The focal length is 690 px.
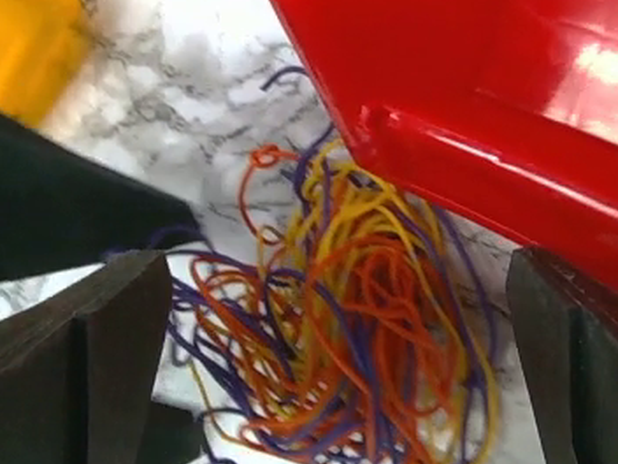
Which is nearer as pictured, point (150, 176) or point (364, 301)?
point (364, 301)

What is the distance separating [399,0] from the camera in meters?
0.143

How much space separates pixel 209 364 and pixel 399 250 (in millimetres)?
91

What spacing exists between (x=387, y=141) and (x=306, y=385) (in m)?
0.095

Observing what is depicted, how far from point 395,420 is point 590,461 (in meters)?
0.104

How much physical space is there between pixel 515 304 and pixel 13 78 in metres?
0.248

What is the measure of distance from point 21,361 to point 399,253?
0.125 m

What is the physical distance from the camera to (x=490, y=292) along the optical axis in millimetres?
190

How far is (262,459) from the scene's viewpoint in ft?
0.850

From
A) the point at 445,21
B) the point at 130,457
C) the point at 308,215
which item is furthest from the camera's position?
the point at 308,215

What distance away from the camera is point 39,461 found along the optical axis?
9.6 centimetres

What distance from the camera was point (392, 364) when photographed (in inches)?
7.99

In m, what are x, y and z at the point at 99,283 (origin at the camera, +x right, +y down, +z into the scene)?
(-0.036, 0.009, 0.124)

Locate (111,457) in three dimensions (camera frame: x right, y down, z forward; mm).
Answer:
(-32, 37, 120)

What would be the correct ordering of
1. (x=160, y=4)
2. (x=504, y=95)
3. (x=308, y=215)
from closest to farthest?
(x=504, y=95) < (x=308, y=215) < (x=160, y=4)

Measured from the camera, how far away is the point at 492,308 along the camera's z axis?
19.0 cm

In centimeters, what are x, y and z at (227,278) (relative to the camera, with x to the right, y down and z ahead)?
(-2.9, 1.6, 25.2)

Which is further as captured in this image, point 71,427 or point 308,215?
point 308,215

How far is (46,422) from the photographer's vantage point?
9.7 cm

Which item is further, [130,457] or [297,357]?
[297,357]

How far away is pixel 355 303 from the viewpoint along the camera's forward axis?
205mm

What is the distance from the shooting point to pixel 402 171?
148mm

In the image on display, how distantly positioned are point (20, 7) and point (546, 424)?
0.254m
